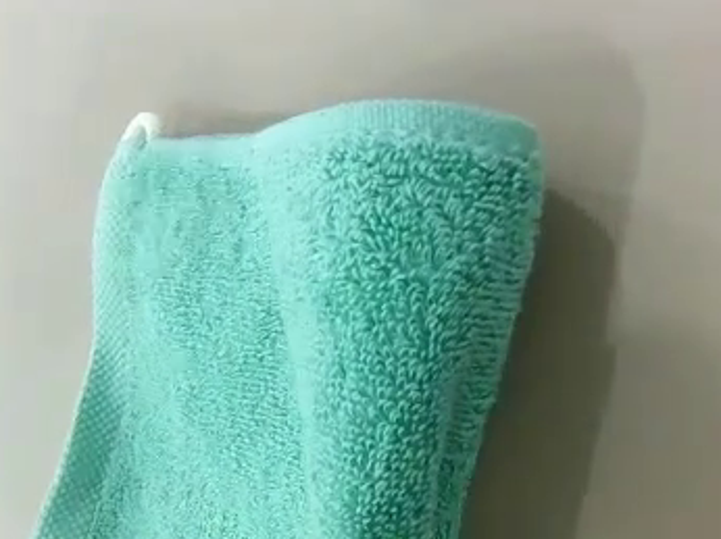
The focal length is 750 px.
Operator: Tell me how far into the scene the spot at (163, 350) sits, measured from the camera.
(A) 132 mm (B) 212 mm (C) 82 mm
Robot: B
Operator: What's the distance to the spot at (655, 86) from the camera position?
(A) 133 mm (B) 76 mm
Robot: A
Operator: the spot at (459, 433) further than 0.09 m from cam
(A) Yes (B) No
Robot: A
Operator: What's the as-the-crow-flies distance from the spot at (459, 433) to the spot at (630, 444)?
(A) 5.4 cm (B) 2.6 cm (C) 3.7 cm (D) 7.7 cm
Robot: C
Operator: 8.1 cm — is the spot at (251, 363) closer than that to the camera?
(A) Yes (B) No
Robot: B
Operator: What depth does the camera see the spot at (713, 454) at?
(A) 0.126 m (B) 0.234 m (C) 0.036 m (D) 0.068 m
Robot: A
